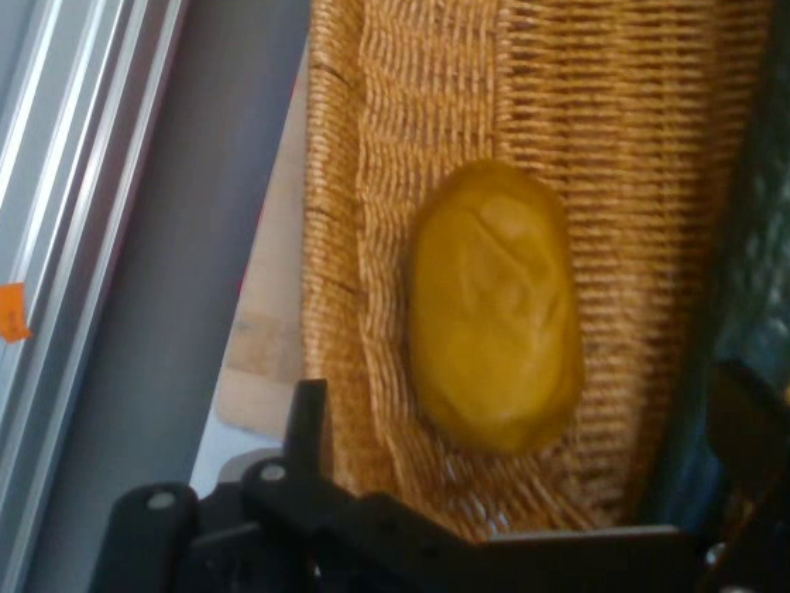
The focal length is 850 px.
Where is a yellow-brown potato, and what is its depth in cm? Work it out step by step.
Pixel: (495, 346)
Endpoints: (482, 161), (503, 453)
Size in the image = sqrt((503 - 482)^2 + (453 - 161)^2) = 293 px
Real size: about 8.9 cm
Depth = focal length * real size / size in the image = 850 * 8.9 / 293 = 25.8 cm
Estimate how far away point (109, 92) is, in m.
0.47
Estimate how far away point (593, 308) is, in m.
0.29
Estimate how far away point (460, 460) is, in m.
0.28
